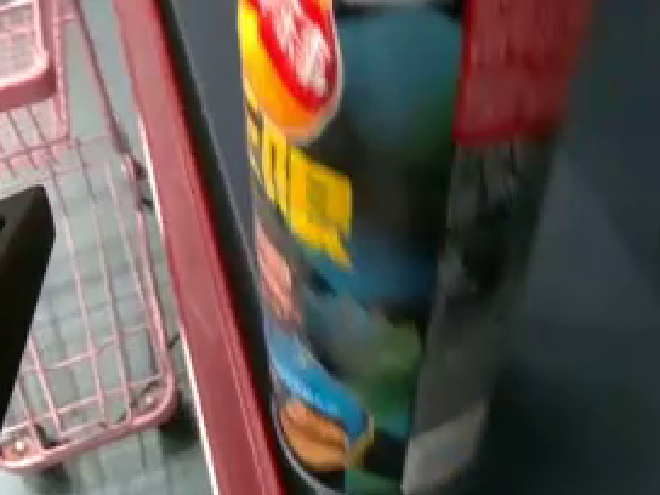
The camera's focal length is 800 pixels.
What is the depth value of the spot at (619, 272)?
29.5 centimeters.

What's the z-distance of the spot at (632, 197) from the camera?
31.9 centimeters.

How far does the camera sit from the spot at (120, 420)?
124.5 centimeters.

